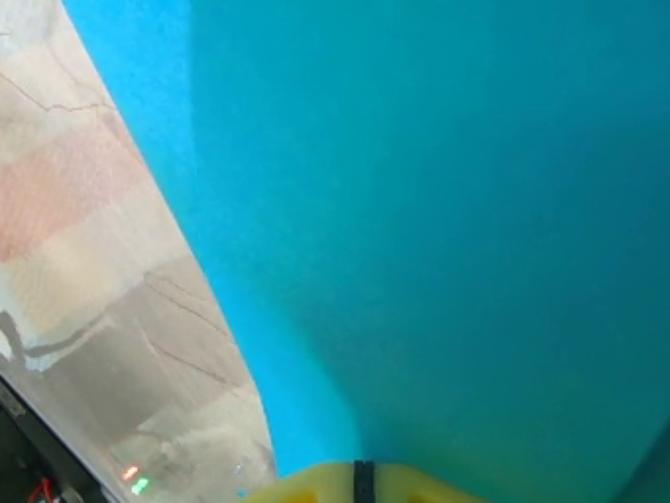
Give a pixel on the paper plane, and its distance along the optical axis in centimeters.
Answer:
(562,95), 4.4 centimeters

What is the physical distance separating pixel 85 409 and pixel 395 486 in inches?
8.28

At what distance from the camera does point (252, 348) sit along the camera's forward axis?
10.8 cm

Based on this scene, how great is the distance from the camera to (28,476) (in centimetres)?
43.4

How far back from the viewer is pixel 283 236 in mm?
80

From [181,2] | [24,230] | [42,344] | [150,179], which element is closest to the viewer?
[181,2]

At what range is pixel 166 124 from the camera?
0.09 metres

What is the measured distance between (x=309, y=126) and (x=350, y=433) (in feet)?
0.15

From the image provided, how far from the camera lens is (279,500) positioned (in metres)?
0.08

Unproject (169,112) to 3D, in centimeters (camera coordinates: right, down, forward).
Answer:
(-1.8, -1.5, 8.4)

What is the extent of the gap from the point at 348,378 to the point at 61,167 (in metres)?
0.07

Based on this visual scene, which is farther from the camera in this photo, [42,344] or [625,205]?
[42,344]

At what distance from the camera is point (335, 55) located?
5.7 centimetres

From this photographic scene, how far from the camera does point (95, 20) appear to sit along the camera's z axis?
0.09m

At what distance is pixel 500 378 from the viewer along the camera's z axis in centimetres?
6.6

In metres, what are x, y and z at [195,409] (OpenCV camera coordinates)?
(-0.027, 0.031, 0.152)

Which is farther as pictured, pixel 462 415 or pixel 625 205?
pixel 462 415

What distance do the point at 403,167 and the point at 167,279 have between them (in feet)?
0.22
